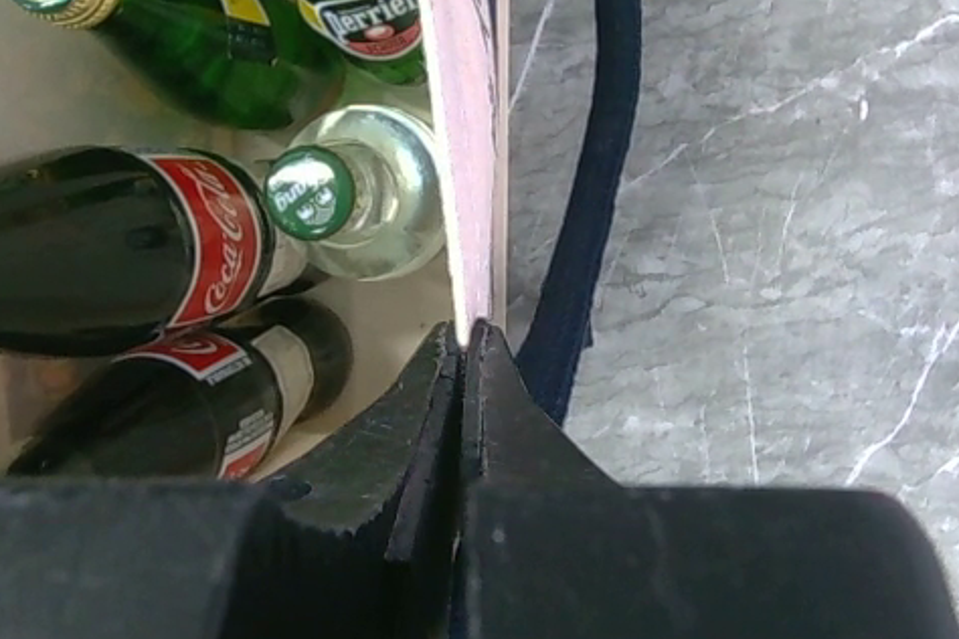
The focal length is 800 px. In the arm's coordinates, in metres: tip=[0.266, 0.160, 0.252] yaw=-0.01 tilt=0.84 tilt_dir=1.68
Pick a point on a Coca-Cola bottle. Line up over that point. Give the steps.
Coca-Cola bottle: at (71, 249)
Where the gripper would land: (554, 259)
Error right in the picture ≈ -0.106 m
Error up in the picture ≈ 0.015 m
Picture right, in the arm's axes = (cos(yaw), sin(yaw)) = (cos(-0.01), sin(-0.01)) = (1.000, -0.010)
Picture up, in the arm's axes = (-sin(yaw), cos(yaw)) = (0.010, 1.000)
Move = error right * picture right + error up * picture up = -0.106 * (1.000, -0.010) + 0.015 * (0.010, 1.000) = (-0.106, 0.016) m
Target = tip + move = (0.266, 0.160) + (-0.106, 0.016) = (0.160, 0.176) m
Length of the move = sqrt((-0.106)^2 + 0.016^2) = 0.107 m
Lined up to begin with (within 0.02 m)? 0.107 >= 0.02, so no
